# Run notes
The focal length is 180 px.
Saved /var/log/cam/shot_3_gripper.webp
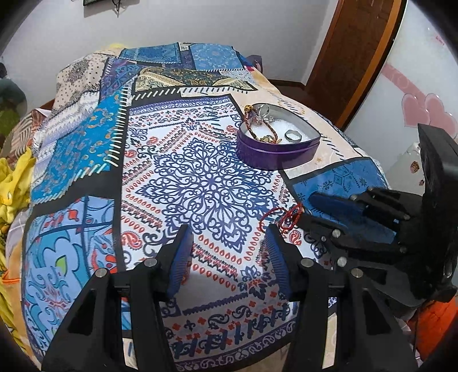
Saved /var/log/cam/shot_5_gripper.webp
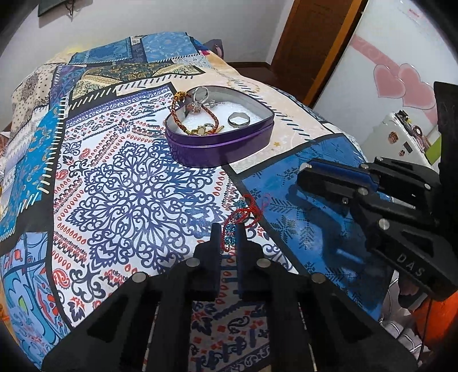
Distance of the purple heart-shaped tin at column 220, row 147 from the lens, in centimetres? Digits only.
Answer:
13.9
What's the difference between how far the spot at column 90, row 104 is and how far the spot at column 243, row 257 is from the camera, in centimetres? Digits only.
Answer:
9.0
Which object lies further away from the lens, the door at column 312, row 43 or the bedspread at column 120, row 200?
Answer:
door
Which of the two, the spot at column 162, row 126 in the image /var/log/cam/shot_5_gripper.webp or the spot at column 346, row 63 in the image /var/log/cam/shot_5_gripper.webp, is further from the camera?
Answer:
spot at column 346, row 63 in the image /var/log/cam/shot_5_gripper.webp
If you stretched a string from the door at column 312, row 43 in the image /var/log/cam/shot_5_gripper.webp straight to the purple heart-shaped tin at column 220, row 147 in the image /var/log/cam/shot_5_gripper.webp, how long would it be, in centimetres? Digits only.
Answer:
195.7
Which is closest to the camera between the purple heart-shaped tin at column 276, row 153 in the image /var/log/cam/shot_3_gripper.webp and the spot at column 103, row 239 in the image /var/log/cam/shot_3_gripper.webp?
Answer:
spot at column 103, row 239 in the image /var/log/cam/shot_3_gripper.webp
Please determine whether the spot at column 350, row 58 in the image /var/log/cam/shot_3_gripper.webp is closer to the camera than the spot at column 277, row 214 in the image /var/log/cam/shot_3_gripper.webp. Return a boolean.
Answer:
False
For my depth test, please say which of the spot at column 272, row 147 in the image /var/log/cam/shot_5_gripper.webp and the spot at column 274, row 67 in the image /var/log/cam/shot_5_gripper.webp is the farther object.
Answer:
spot at column 274, row 67 in the image /var/log/cam/shot_5_gripper.webp
